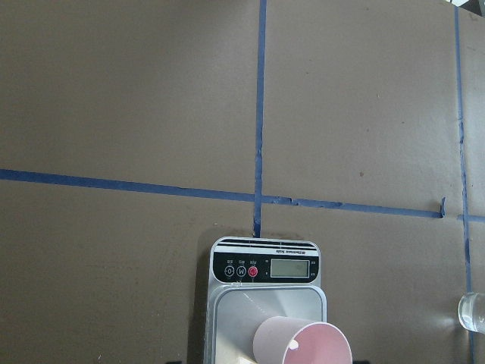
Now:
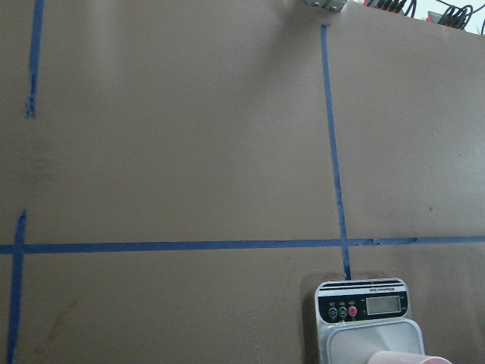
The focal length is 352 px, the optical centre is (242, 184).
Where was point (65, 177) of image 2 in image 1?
out of view
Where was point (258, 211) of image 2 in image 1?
[158, 151]
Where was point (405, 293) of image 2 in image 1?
[316, 259]
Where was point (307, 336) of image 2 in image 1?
[199, 294]
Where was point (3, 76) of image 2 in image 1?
out of view
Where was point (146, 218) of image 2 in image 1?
[15, 143]
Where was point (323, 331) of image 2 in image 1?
[215, 289]
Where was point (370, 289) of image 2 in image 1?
[277, 250]
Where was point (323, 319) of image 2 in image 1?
[216, 277]
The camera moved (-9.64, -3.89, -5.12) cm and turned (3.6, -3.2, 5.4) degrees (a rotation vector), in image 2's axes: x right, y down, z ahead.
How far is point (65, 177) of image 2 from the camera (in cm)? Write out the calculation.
Match in image 1: out of view, so can't triangulate
Depth ~ 39.9 cm
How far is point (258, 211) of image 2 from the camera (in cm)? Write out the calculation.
Match in image 1: (158, 151)
Lens distortion: small
Corrected for the turn = (158, 151) rotated by (-3.6, 3.2, -5.4) degrees = (177, 180)
Shift in x = 177 - 258 = -81 px
Pixels from centre = 177 - 242 = -65 px
Depth = (focal length * move right - pixels from centre * move ahead) / shift = (352 * (-9.64) - (-65) * (-5.12)) / (-81) = (-3393.28 - 332.8) / (-81) = -3726.08 / (-81) = 46.0 cm
